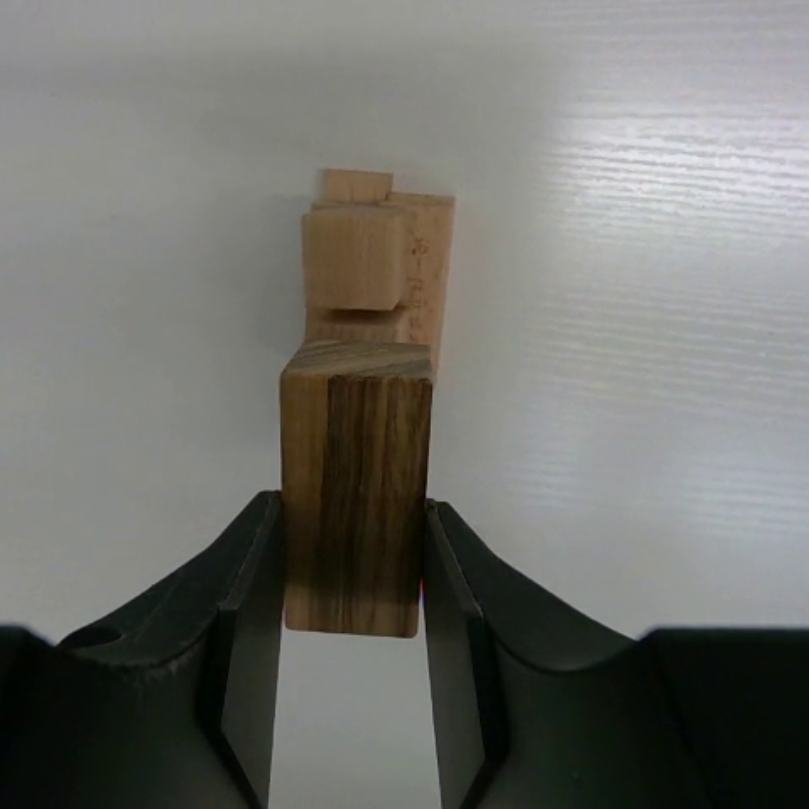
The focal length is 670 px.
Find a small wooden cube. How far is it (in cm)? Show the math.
Position in the image: (353, 244)
Edge pixels: (355, 206), (355, 308)
Size in the image = 308 - 206 = 102 px
Real size ~ 3.3 cm
Distance from the camera = focal length * real size / size in the image = 670 * 3.3 / 102 = 21.7 cm
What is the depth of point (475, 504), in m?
0.296
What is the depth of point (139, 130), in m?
0.267
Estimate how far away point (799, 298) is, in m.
0.239
